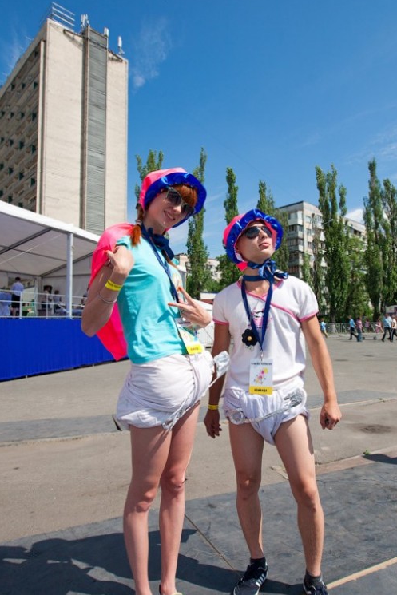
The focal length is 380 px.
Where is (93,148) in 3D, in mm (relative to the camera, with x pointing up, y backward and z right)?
(17197, -46052, -12082)

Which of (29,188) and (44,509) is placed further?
(29,188)

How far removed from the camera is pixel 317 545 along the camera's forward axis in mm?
1691

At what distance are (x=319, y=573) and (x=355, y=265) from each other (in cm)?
5043

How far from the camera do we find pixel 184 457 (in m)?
1.69

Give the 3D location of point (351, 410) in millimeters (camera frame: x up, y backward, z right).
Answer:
(-1935, -6222, 2599)

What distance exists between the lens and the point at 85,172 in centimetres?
4496

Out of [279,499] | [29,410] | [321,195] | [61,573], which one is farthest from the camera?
[321,195]

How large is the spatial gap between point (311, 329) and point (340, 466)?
2546 mm

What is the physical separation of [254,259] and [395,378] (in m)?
9.73

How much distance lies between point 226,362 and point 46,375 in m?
11.4

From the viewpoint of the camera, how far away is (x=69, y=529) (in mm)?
2477

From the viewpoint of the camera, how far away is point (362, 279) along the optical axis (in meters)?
44.2

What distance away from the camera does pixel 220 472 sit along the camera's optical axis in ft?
11.9

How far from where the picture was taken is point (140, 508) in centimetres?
155

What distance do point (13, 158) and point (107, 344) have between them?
58549 millimetres

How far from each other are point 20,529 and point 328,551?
2060 mm

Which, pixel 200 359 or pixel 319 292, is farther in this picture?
pixel 319 292

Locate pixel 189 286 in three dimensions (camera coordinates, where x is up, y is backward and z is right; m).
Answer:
(0.98, -36.28, -0.79)

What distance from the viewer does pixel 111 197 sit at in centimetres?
4694

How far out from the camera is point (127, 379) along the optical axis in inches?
63.1

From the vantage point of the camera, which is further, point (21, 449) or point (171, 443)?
point (21, 449)

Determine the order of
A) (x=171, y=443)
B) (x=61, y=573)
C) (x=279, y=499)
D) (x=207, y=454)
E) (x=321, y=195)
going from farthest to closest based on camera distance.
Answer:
(x=321, y=195) → (x=207, y=454) → (x=279, y=499) → (x=61, y=573) → (x=171, y=443)
